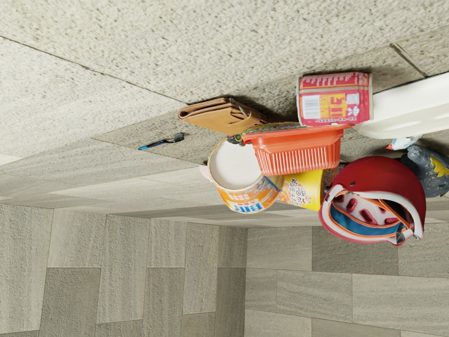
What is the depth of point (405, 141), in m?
0.79
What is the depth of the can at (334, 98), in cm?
55.6
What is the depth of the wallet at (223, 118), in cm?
70.3
